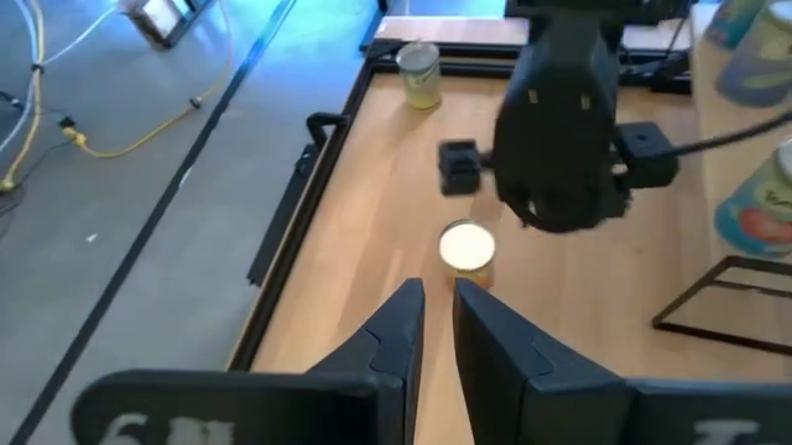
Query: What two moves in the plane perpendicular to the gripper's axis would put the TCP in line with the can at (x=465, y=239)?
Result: right 6.6 centimetres, down 11.8 centimetres
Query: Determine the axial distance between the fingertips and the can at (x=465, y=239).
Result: about 34.1 centimetres
